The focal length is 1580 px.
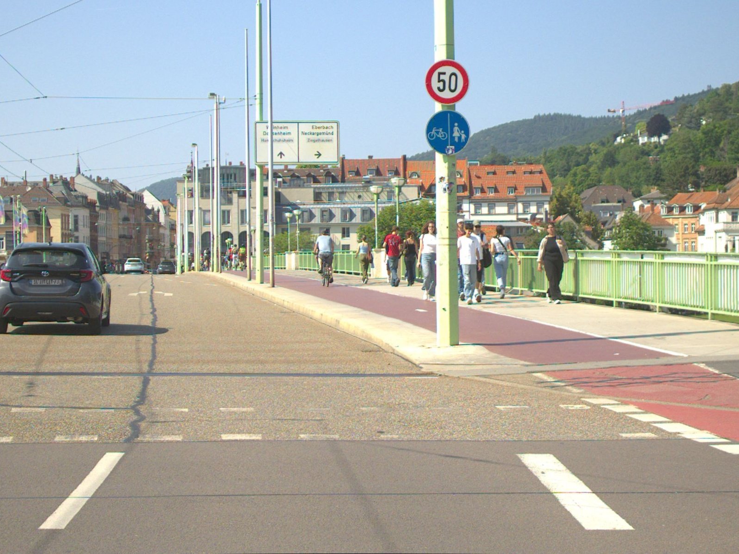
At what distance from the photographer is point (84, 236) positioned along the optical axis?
25014 millimetres

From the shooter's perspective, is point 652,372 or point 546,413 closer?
point 546,413

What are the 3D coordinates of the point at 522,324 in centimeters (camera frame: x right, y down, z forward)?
(228, 70, 2369)

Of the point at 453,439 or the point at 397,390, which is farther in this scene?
the point at 397,390

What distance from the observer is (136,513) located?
8.71 m

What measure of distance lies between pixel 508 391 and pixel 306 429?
146 inches

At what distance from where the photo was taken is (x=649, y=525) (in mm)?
8604

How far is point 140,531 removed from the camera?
818cm

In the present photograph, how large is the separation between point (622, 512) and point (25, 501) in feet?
11.2

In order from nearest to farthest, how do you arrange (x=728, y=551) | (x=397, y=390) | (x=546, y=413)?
(x=728, y=551), (x=546, y=413), (x=397, y=390)

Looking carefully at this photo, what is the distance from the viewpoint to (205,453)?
11085 millimetres

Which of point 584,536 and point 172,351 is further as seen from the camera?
point 172,351

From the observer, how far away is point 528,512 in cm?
906

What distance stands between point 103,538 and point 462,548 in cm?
181

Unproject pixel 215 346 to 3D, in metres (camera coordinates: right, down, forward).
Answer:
(-2.09, 0.94, 21.51)

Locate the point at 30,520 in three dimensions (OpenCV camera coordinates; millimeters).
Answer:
(-1818, 1297, 8474)

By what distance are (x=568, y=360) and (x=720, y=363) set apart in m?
1.88

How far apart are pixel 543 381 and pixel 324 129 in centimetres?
4045

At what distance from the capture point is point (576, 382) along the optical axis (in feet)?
54.7

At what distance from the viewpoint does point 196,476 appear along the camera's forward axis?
10.1 m

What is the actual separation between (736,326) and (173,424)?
38.7 ft

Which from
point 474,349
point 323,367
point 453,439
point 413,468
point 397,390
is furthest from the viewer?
point 474,349

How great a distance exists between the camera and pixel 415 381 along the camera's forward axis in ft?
54.8
